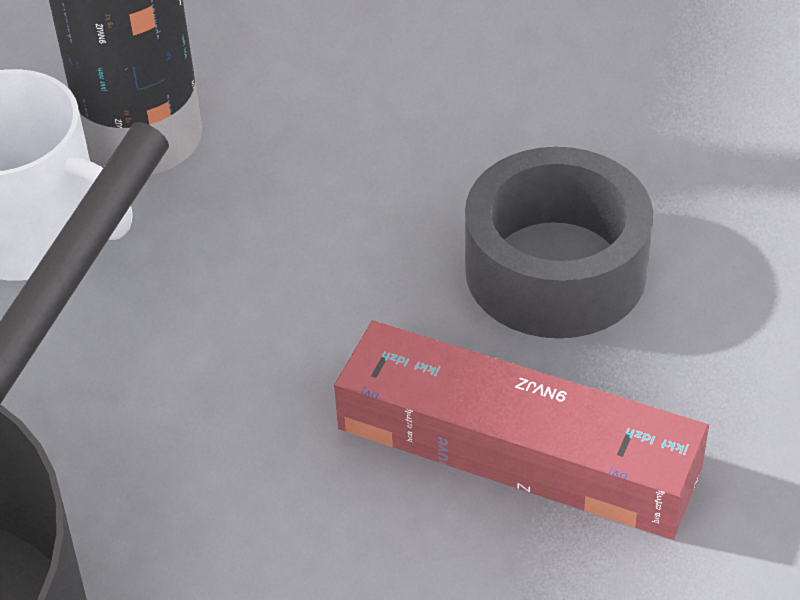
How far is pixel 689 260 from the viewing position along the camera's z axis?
1.02 m

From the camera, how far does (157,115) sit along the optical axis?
1053mm

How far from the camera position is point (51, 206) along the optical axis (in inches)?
39.25

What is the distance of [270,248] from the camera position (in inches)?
40.93

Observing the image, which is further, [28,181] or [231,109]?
[231,109]

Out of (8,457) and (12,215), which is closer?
(8,457)

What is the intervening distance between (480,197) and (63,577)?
34.4 centimetres

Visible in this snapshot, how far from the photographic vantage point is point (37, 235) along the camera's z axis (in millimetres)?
1006

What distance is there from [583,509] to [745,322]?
161mm

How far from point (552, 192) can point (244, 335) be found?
197 millimetres

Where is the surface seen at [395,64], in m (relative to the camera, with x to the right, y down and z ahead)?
(-0.003, -0.153, 1.146)

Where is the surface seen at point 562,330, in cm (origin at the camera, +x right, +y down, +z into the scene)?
(9.0, 1.7, 98.2)

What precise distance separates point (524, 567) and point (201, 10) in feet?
1.60

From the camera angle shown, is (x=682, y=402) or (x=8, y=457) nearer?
(x=8, y=457)

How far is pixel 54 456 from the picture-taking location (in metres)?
0.94

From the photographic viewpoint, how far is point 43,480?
0.82 m

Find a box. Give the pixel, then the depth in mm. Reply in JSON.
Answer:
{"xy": [522, 428], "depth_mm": 896}

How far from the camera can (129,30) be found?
100.1cm
